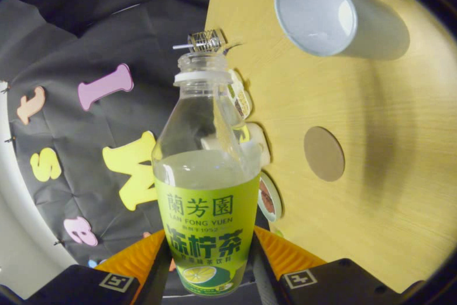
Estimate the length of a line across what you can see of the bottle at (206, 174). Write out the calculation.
Physical span ≈ 5.1 cm
Edges: (154, 174), (258, 174)
Span in the image = 258 − 154 = 104 px
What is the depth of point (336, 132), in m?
0.252
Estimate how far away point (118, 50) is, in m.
0.640
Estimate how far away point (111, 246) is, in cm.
83.8
